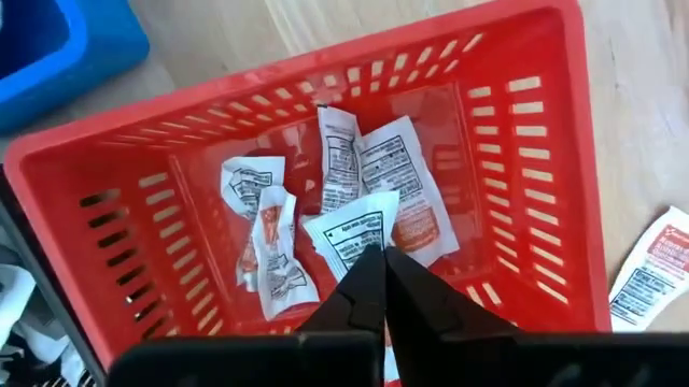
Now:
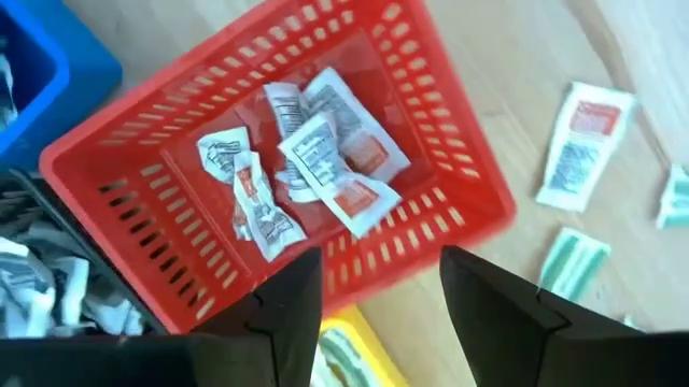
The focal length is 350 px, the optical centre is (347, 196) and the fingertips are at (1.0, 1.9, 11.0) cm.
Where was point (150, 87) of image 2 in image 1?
[194, 97]
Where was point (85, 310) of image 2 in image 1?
[15, 332]
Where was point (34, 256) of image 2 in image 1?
out of view
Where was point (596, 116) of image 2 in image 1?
[682, 246]
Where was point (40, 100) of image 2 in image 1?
[36, 69]
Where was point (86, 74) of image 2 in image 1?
[106, 49]
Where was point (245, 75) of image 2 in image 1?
[308, 101]
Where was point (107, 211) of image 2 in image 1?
[79, 226]
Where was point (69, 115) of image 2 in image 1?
[65, 90]
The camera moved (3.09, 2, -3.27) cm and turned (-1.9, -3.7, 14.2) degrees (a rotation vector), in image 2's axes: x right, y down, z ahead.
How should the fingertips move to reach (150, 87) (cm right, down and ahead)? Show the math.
Match in image 1: (194, 97)
Lens distortion: small
With the camera's turn undone = (194, 97) rotated by (1.9, 3.7, -14.2) degrees = (199, 125)
Disparity in x = 199 − 150 = 49 px
Pixels from centre = 199 − 347 = -148 px
Depth = (focal length × move right − pixels from centre × move ahead) ÷ disparity = (350 × 3.09 − (-148) × (-3.27)) ÷ 49 = (1081.5 − 483.96) ÷ 49 = 597.54 ÷ 49 = 12.2 cm
Right of the camera ≈ -7.0 cm
Down from the camera ≈ -3.9 cm
From the fingertips = (right, down, depth) − fingertips = (-7.0, -3.9, 12.2) − (1.0, 1.9, 11.0) = (-8.0, -5.8, 1.2) cm
If I closed now, would that point be between the fingertips? no
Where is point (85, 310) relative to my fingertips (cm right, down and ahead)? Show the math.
Match in image 1: (15, 332)
Lens distortion: small
With the camera's turn undone = (15, 332) rotated by (1.9, 3.7, -14.2) degrees = (98, 381)
Disparity in y = 381 − 310 = 71 px
Pixels from centre = 381 − 196 = 185 px
Depth = (focal length × move down − pixels from centre × move ahead) ÷ disparity = (350 × 2 − 185 × (-3.27)) ÷ 71 = (700 − (-604.95)) ÷ 71 = 1304.95 ÷ 71 = 18.4 cm
Right of the camera ≈ -14.0 cm
Down from the camera ≈ 6.0 cm
From the fingertips = (right, down, depth) − fingertips = (-14.0, 6.0, 18.4) − (1.0, 1.9, 11.0) = (-15.0, 4.1, 7.4) cm
If I closed now, would that point be between the fingertips? no
